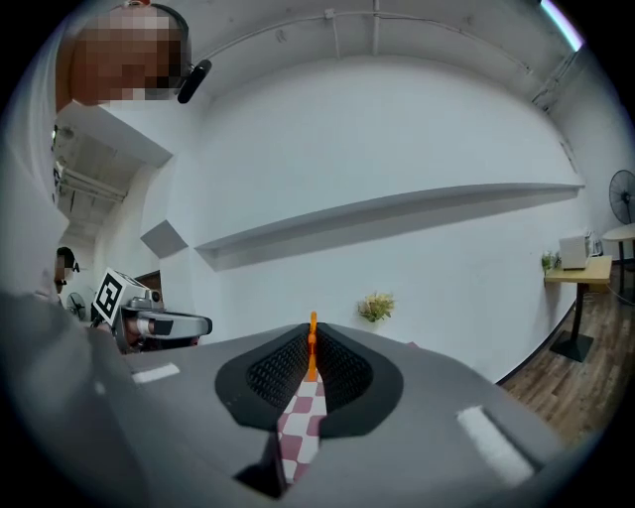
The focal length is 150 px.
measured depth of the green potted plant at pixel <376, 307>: 59.0 cm
